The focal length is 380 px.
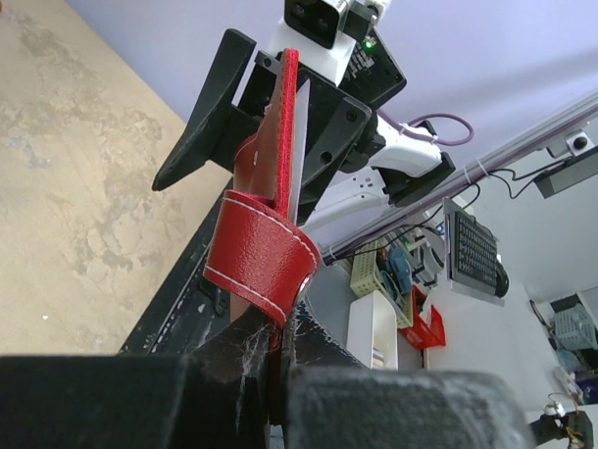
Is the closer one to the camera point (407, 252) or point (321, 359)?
point (321, 359)

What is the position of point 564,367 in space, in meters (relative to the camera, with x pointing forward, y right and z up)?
(2.531, 1.809, -0.973)

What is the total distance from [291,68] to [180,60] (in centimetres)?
81.5

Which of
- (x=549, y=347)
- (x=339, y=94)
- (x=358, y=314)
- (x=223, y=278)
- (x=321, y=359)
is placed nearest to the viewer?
(x=321, y=359)

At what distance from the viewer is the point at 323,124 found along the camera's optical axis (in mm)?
270

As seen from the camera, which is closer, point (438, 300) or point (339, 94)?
point (339, 94)

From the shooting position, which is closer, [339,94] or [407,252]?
[339,94]

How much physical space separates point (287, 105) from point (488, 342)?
10.806 feet

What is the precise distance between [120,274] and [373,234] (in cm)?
61.6

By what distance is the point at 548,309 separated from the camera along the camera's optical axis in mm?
2917

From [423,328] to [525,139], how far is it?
258.1 cm

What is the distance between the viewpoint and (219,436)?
48mm

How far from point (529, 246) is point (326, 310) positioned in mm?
2367

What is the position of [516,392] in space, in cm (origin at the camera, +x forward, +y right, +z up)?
(250.5, 146.2, -113.2)

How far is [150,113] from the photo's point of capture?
31.10 inches

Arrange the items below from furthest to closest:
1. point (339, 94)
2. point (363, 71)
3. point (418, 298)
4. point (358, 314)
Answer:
point (418, 298) > point (358, 314) > point (363, 71) > point (339, 94)

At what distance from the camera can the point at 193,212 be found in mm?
746

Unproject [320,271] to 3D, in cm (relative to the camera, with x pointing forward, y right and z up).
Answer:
(98.9, 5.5, -12.1)

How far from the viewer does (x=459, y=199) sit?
2.929 feet

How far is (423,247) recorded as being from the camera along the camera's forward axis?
1.589 m

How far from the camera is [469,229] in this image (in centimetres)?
84.3

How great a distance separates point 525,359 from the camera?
2.612m

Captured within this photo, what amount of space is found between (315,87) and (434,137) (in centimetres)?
36.2
